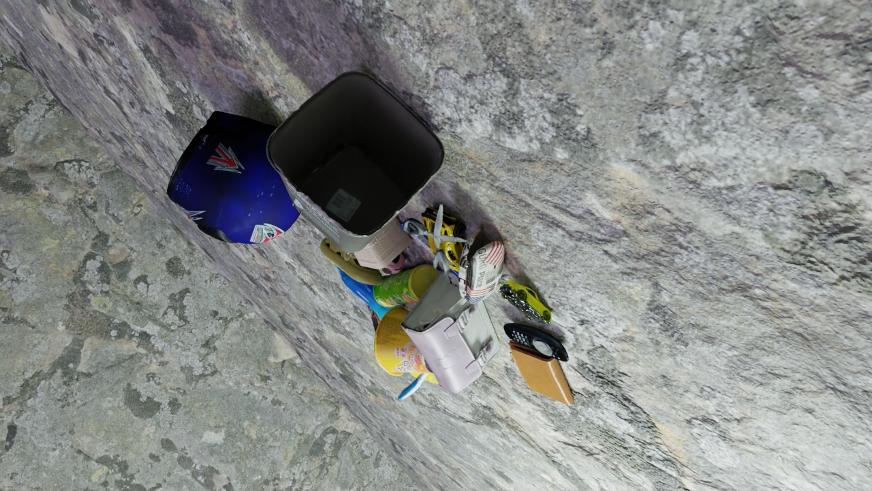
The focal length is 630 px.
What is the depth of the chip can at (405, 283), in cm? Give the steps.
Edges: (373, 296), (438, 275)
True size across the view ≈ 14.0 cm
Apparent size = √((438 − 373)² + (296 − 275)²) = 68 px
Depth = focal length × true size / apparent size = 630 × 14.0 / 68 = 129.7 cm
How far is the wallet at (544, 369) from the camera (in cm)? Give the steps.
Edges: (509, 343), (572, 403)
True size across the view ≈ 16.3 cm
Apparent size = √((572 − 509)² + (403 − 343)²) = 87 px
Depth = focal length × true size / apparent size = 630 × 16.3 / 87 = 118.0 cm
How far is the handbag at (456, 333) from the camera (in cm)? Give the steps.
Edges: (411, 310), (481, 375)
True size across the view ≈ 17.8 cm
Apparent size = √((481 − 411)² + (375 − 310)²) = 96 px
Depth = focal length × true size / apparent size = 630 × 17.8 / 96 = 116.8 cm
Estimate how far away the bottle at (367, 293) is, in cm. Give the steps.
Edges: (337, 267), (385, 314)
True size across the view ≈ 15.5 cm
Apparent size = √((385 − 337)² + (314 − 267)²) = 67 px
Depth = focal length × true size / apparent size = 630 × 15.5 / 67 = 145.7 cm
